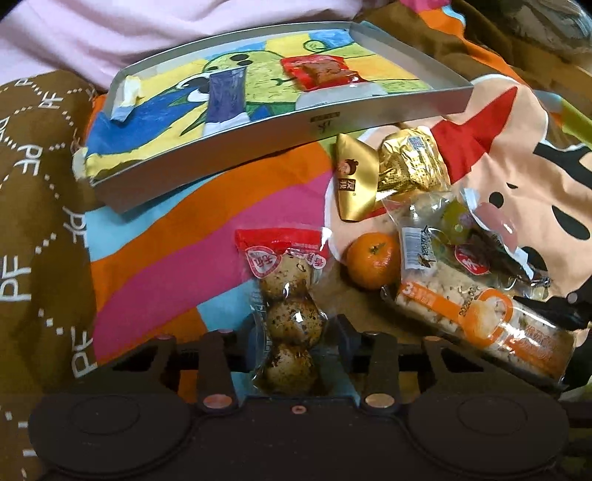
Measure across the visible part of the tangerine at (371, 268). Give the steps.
Actual span ≈ 3.5 cm
Edge pixels: (370, 232), (373, 290)
Span in the image = √((373 - 370)² + (290 - 232)²) = 58 px
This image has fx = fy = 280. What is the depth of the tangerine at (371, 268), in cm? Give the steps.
Distance from the camera = focal length × actual span / span in the image = 280 × 3.5 / 58 = 16.9 cm
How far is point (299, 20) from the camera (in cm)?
31.6
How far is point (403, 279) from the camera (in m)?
0.144
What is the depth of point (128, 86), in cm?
25.2
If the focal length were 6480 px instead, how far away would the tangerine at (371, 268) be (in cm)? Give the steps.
Distance from the camera = focal length × actual span / span in the image = 6480 × 3.5 / 58 = 391.0 cm
